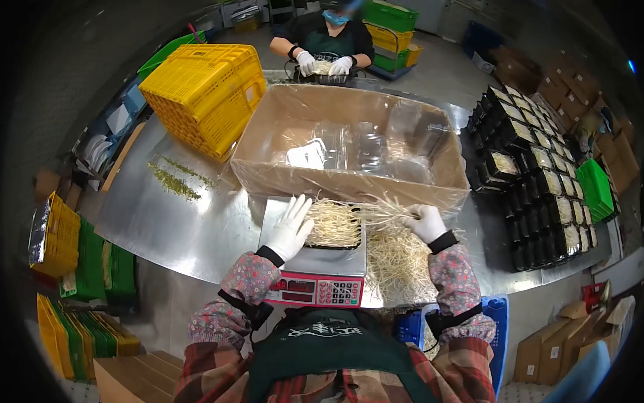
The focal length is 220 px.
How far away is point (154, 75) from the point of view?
61.5 cm

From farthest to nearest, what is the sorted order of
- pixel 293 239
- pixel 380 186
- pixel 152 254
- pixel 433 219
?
pixel 152 254 > pixel 380 186 > pixel 293 239 > pixel 433 219

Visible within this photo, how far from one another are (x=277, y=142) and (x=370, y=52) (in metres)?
0.717

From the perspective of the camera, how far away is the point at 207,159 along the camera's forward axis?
85.1 centimetres

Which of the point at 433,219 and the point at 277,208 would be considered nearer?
the point at 433,219

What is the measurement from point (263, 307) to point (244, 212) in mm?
396

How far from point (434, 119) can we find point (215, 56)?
34.72 inches

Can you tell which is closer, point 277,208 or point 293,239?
point 293,239

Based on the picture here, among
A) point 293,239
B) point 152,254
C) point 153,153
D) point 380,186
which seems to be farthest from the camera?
point 153,153

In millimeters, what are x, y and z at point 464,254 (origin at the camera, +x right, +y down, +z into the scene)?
(276, 106, 344)

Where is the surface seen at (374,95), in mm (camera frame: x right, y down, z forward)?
(209, -427, 781)

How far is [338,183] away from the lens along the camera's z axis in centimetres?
59.7

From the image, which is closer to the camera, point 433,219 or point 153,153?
point 433,219

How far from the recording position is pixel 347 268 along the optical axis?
0.549 metres

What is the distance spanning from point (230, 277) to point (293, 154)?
54.6cm

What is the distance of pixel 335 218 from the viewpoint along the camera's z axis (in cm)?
52.5

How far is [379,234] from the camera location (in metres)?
0.682

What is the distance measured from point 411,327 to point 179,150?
4.038ft

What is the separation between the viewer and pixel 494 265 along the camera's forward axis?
0.633 metres

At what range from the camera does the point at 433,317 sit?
37.6 cm

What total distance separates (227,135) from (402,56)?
2.608 meters

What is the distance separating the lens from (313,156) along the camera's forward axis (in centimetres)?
79.3

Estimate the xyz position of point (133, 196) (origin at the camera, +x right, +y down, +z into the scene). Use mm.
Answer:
(-914, -20, 745)
